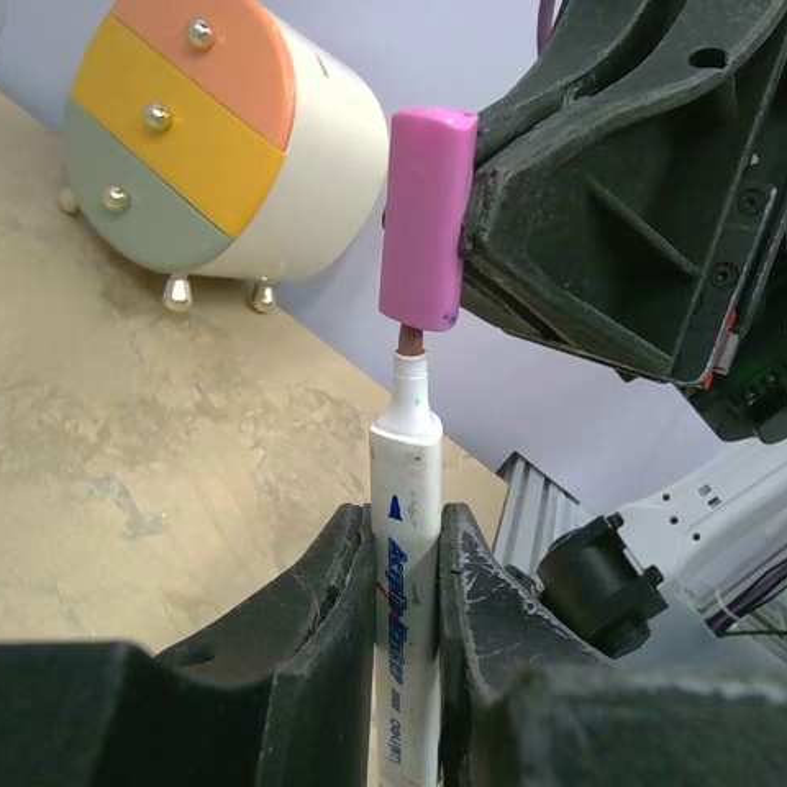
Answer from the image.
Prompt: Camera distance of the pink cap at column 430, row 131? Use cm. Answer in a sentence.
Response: Seen from the camera, the pink cap at column 430, row 131 lies at a depth of 9.5 centimetres.

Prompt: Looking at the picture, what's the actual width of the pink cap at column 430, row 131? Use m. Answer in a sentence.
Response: The width of the pink cap at column 430, row 131 is 0.011 metres.

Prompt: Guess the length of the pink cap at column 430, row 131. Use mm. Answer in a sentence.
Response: Measured along its longest side, the pink cap at column 430, row 131 is about 30 millimetres.

